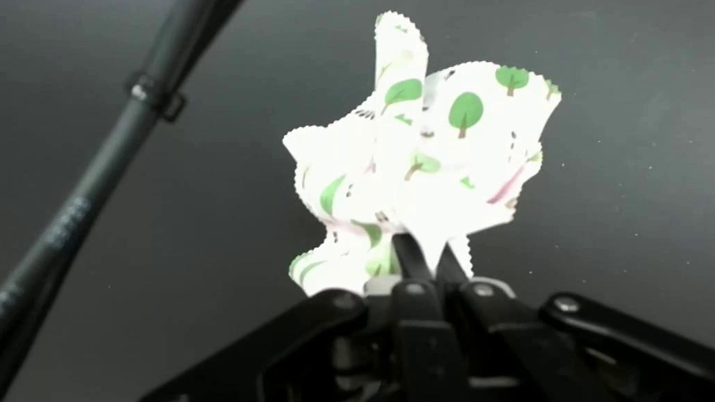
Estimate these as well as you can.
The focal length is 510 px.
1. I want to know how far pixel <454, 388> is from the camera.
8.6 centimeters.
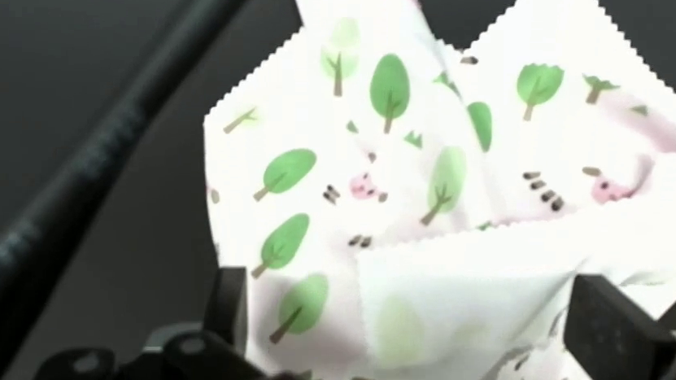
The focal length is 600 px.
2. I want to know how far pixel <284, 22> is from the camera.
19.5 centimeters.
